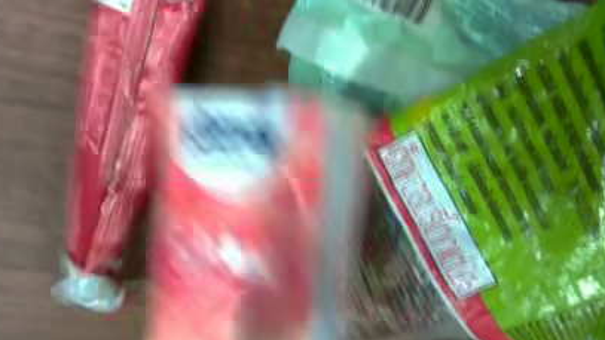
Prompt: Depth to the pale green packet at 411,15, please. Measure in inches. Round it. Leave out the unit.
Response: 5

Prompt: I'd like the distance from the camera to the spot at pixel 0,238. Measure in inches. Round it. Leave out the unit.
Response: 7

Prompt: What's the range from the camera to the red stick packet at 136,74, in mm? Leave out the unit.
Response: 139

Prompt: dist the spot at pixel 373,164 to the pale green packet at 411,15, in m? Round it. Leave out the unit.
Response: 0.04

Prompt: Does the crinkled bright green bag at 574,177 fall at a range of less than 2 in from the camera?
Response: no

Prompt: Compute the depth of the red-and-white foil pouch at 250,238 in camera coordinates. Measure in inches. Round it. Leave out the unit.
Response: 5

